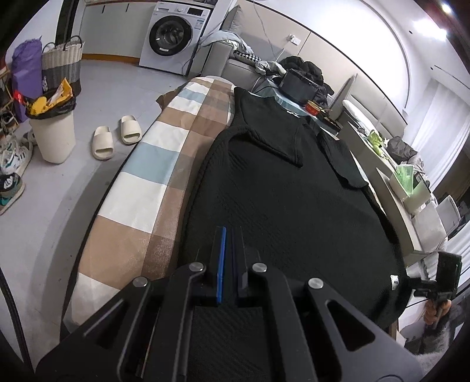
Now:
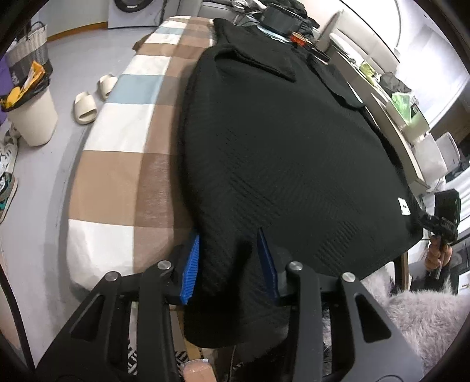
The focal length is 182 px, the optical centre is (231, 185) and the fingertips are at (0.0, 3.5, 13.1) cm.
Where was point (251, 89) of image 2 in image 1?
[257, 179]
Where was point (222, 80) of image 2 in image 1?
[231, 168]
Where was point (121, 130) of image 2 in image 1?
[134, 206]
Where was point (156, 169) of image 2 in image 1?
[161, 252]
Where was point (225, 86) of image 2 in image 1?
[233, 175]
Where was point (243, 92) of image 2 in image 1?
[249, 182]
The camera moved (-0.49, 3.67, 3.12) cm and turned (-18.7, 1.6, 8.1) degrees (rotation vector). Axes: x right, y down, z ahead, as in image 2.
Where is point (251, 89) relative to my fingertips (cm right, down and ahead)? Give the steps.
Same point in image 1: (257, 179)
Lens distortion: too large to triangulate
Estimated depth ≈ 26.2 cm
Right of the camera ≈ 3.2 cm
Down from the camera ≈ -15.4 cm
Offset = (right, down, depth) − fingertips = (3.2, -15.4, 26.2) − (0.0, 3.5, 13.1) = (3.2, -18.9, 13.1) cm
Would the fingertips close on that exact spot? no
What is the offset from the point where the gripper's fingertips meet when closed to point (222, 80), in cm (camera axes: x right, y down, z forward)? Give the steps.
Same point in image 1: (231, 168)
Lens distortion: too large to triangulate
Estimated depth ≈ 24.6 cm
Right of the camera ≈ -1.4 cm
Down from the camera ≈ -16.1 cm
Offset = (right, down, depth) − fingertips = (-1.4, -16.1, 24.6) − (0.0, 3.5, 13.1) = (-1.4, -19.6, 11.5) cm
Would the fingertips close on that exact spot? no
